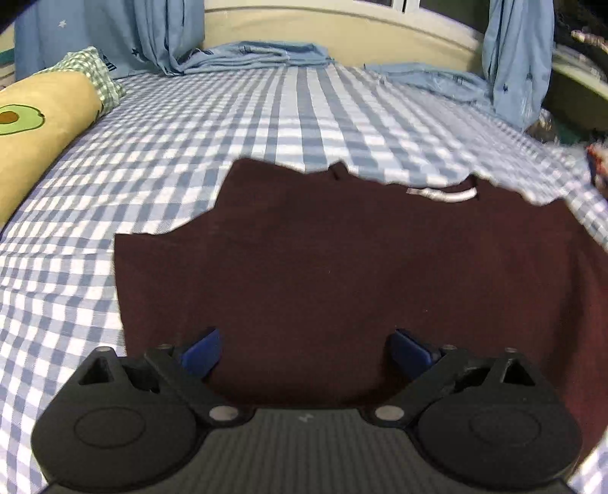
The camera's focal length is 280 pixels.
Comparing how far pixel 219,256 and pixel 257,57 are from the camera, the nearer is pixel 219,256.
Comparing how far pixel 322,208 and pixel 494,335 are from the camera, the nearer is pixel 494,335.
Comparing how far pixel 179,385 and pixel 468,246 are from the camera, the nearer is pixel 179,385.
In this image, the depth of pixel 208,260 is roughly 18.8 centimeters.
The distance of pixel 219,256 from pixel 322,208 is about 9.7 centimeters.
